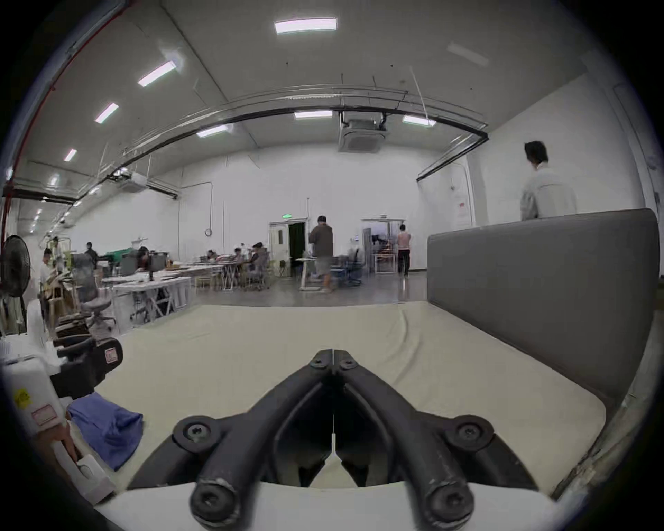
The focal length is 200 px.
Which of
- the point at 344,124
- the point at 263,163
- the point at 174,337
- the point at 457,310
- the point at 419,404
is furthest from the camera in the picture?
the point at 263,163

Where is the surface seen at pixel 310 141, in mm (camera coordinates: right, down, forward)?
(-847, -4919, 6771)

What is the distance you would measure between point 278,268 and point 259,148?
497.4cm

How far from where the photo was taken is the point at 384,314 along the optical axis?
1194 mm

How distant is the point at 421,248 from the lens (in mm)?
7283

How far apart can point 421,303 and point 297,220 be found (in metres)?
6.32

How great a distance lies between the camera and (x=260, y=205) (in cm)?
698.5

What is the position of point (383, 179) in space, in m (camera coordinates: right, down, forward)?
(2.012, -3.375, 7.035)

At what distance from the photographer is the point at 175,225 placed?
6.82 meters

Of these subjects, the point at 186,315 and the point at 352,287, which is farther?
the point at 352,287

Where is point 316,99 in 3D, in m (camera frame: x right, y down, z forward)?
(-0.417, -4.569, 4.140)

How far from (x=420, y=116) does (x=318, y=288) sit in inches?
179.75

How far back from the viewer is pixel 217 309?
1.34m

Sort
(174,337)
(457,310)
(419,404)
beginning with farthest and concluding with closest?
1. (457,310)
2. (174,337)
3. (419,404)

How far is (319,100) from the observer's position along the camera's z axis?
4.17 m

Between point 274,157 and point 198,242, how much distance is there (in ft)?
15.30

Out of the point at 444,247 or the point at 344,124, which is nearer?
the point at 444,247

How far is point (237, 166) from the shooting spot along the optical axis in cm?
682.2

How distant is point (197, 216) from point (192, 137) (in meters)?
3.29

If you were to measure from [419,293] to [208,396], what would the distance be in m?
4.13

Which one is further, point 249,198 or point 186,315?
point 249,198

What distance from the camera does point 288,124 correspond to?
18.052 feet

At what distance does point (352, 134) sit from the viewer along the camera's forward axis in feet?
11.40
